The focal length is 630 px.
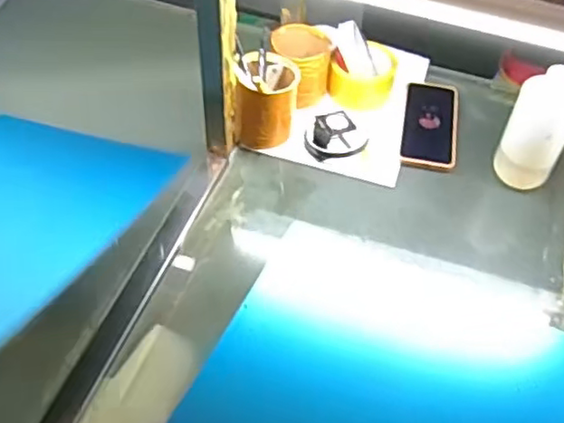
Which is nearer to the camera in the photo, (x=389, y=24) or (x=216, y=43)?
(x=216, y=43)

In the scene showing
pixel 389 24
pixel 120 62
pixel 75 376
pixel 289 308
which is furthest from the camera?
pixel 120 62

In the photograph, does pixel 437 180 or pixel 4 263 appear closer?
pixel 4 263

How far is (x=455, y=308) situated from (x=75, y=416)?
429mm

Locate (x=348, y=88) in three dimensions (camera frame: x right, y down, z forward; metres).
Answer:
(0.096, -0.179, 0.902)

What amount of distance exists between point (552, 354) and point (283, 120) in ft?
1.439

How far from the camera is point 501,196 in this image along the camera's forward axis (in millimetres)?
839

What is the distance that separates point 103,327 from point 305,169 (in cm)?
32.1

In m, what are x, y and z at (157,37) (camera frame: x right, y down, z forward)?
(-0.238, -0.332, 1.203)

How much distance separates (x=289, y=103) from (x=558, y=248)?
39.0 cm

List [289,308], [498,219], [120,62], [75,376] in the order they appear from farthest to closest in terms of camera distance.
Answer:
1. [120,62]
2. [498,219]
3. [289,308]
4. [75,376]

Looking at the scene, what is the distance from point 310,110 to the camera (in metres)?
0.898

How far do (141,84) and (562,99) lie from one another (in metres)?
0.812

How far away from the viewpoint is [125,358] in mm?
665

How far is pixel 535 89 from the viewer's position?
73.5cm

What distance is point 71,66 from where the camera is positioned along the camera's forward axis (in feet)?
3.916

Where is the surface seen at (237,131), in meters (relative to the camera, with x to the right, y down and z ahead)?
(-0.059, -0.106, 0.837)

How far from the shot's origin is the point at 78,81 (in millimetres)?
1210

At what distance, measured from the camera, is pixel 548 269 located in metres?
0.747

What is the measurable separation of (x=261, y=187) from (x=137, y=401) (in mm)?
305

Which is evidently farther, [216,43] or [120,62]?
[120,62]

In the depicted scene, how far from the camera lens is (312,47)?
0.889 m

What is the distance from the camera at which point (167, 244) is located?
2.523 feet
